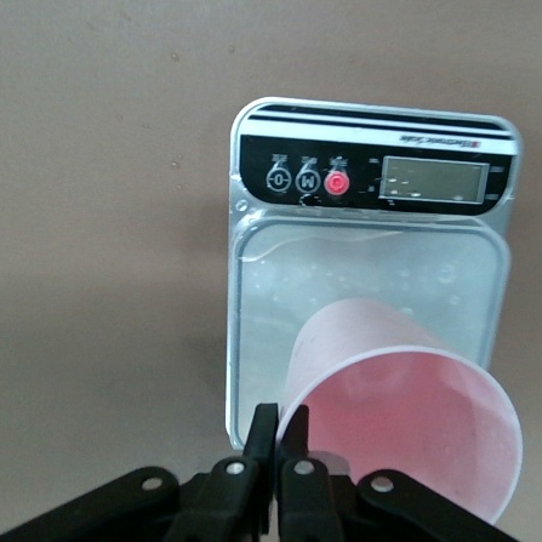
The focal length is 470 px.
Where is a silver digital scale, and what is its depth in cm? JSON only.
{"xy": [361, 201], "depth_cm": 24.1}
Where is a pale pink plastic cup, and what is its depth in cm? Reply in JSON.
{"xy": [394, 401], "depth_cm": 21.9}
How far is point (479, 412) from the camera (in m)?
0.17
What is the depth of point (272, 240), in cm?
23.3
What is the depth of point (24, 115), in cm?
23.2
